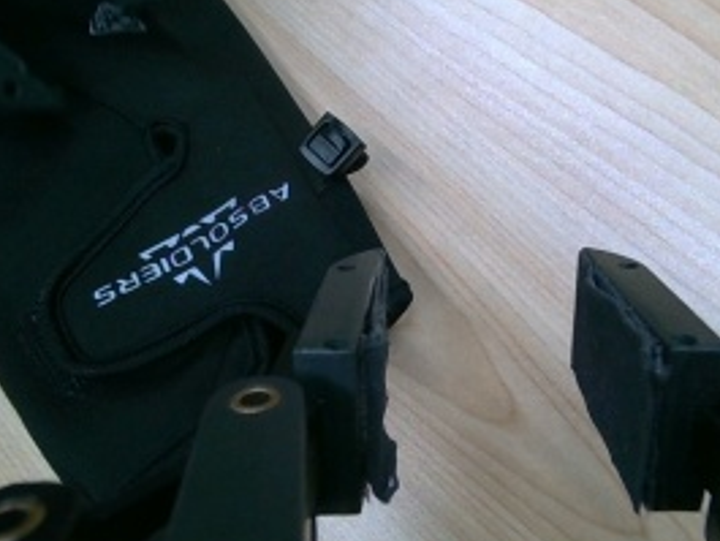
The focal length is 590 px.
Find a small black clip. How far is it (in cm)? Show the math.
Location: (332, 145)
Endpoints: (312, 127), (354, 170)
Span in pixels = √((354 − 312)² + (170 − 127)²) = 60 px
Actual span ≈ 1.5 cm
Distance = focal length × actual span / span in pixels = 590 × 1.5 / 60 = 14.8 cm
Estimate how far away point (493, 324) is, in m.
0.16
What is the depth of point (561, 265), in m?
0.16
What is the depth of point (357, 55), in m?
0.18
